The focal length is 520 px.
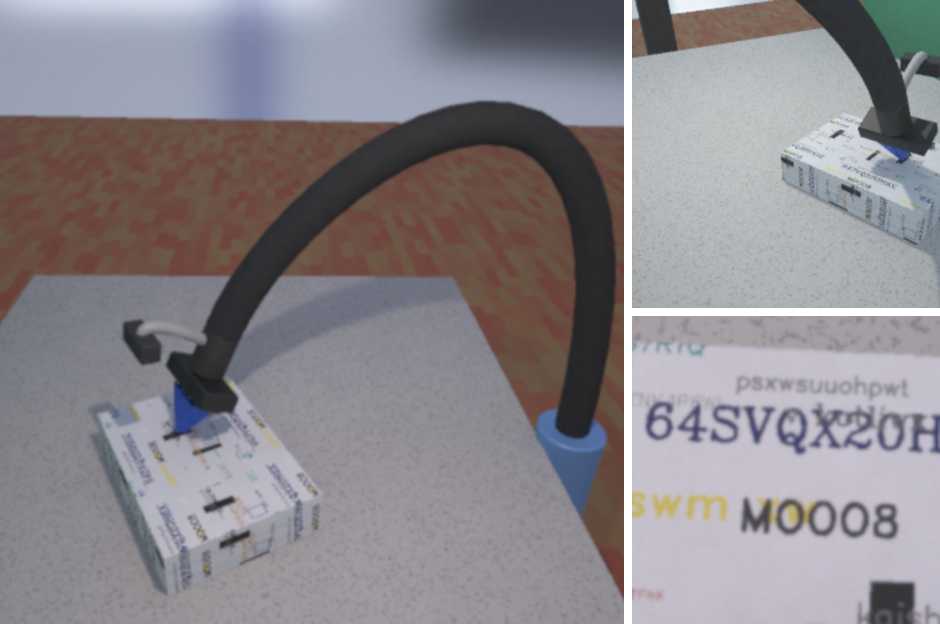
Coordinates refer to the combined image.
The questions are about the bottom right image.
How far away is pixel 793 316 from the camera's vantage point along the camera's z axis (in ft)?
0.646

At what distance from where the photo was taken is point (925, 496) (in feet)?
0.413

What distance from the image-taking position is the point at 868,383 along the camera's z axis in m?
0.131

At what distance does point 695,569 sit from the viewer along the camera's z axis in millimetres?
135

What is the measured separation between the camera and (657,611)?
13.5 centimetres

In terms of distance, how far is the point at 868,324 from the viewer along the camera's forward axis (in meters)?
0.191

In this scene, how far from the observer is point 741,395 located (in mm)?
137
